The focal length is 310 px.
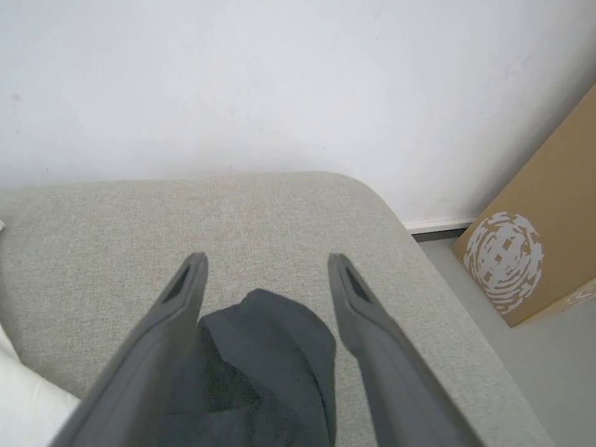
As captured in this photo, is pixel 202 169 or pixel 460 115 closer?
pixel 202 169

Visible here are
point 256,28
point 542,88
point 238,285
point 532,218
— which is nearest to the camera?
point 238,285

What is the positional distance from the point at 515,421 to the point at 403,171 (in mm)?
473

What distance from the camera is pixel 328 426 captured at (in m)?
0.199

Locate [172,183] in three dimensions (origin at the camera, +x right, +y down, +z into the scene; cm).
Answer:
(-14.6, -4.6, 34.3)

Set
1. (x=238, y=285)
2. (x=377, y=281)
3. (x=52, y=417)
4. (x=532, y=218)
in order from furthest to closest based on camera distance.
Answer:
(x=532, y=218), (x=377, y=281), (x=238, y=285), (x=52, y=417)

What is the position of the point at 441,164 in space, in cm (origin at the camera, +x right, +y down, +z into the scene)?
(29.2, -12.1, 65.5)

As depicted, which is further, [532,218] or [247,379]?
[532,218]

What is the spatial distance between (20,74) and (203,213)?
10.63 inches

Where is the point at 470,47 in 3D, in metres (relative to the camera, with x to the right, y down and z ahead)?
(0.256, -0.263, 0.472)

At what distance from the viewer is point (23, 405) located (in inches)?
6.50

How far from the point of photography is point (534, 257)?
0.653 m

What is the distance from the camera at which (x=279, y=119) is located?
1.527 ft

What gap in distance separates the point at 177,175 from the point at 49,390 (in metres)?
0.363

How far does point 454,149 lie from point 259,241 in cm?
50.5

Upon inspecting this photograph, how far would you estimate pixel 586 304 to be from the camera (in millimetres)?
781

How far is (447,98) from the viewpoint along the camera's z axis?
0.531 m

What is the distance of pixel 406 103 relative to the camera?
1.686ft

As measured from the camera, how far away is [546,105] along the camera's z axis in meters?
0.615

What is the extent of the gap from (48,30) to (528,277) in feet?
2.910

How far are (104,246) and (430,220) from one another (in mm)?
744

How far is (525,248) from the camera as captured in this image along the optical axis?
2.191ft

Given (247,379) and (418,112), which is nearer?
(247,379)
